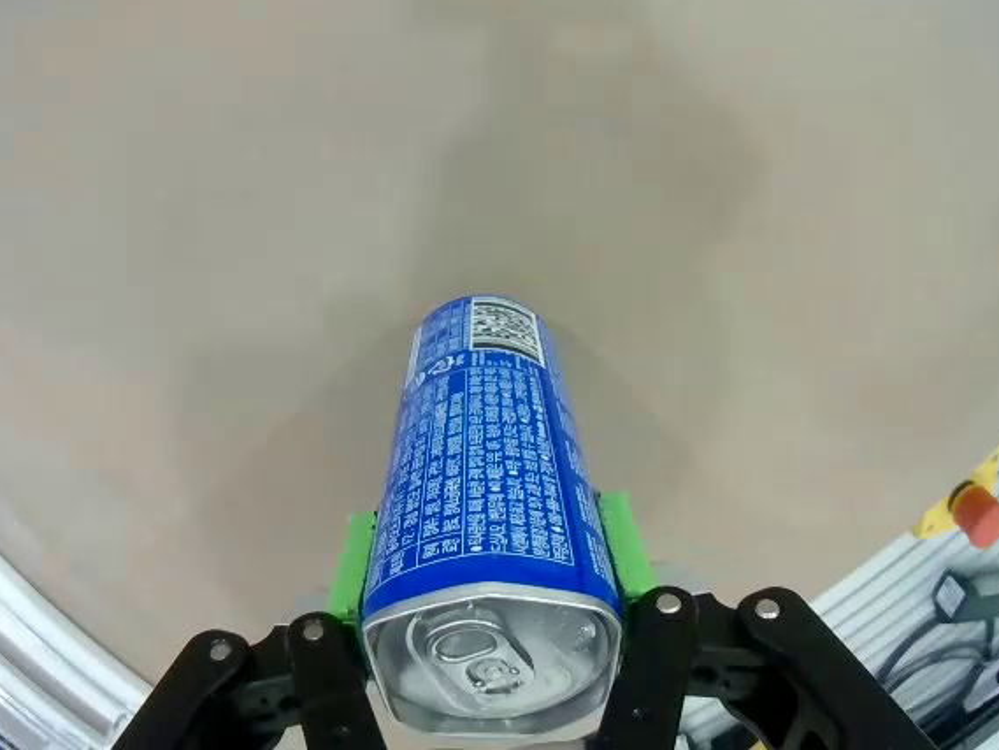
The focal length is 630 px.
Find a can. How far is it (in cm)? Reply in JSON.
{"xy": [492, 627], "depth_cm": 10.3}
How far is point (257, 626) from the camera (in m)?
0.305
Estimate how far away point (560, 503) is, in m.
0.121
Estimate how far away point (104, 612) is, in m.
0.308
